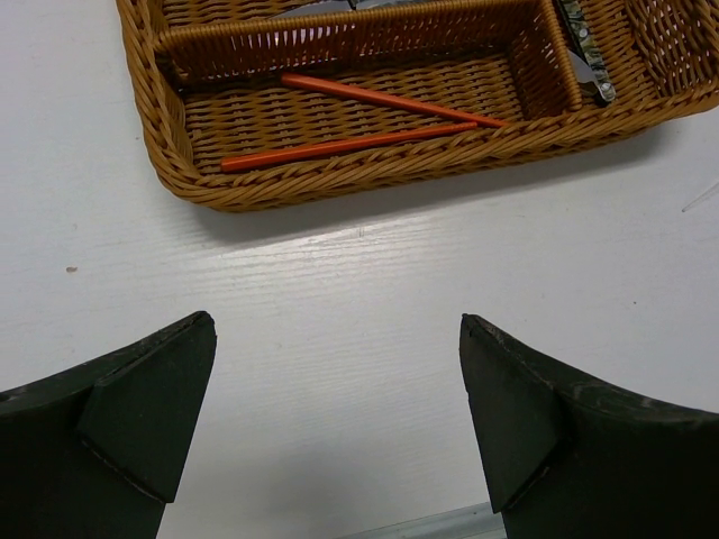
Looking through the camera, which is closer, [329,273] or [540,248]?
[329,273]

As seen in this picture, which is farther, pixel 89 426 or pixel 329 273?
pixel 329 273

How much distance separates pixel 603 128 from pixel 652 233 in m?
0.116

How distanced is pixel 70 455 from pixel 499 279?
0.976ft

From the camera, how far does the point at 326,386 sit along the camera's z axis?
30.1 cm

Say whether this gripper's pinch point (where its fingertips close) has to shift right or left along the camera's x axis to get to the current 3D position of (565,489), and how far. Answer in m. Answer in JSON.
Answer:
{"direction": "right", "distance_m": 0.042}

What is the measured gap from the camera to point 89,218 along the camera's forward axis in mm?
298

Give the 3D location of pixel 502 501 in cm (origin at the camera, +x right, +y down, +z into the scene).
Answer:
(3.7, 5.5, 10.6)

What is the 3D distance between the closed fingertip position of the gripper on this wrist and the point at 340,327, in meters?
0.159

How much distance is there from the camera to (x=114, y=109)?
0.309 meters

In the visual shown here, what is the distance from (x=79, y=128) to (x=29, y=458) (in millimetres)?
307

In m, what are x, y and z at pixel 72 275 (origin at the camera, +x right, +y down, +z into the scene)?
(-0.186, 0.001, 0.292)

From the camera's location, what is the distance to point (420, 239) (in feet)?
1.057

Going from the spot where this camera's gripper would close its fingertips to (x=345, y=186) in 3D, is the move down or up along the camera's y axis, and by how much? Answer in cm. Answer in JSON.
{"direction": "up", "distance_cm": 7.6}

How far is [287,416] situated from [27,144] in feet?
0.845

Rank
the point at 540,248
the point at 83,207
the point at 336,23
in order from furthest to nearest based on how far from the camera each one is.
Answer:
1. the point at 540,248
2. the point at 83,207
3. the point at 336,23

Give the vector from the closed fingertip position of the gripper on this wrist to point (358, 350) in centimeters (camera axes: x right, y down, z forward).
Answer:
(1.1, 3.7, 15.7)

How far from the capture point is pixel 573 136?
28.0 cm

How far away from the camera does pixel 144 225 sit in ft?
0.989

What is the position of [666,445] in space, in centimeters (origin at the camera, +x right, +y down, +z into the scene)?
(3.7, 2.0, 5.0)

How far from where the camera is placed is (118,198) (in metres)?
0.302

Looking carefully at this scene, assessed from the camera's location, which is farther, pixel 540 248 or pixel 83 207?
pixel 540 248

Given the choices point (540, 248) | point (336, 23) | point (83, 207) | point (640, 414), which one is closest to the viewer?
point (640, 414)

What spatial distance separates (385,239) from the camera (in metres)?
0.319

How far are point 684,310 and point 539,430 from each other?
339mm

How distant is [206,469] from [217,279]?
126mm

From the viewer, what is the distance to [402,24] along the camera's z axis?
0.958ft
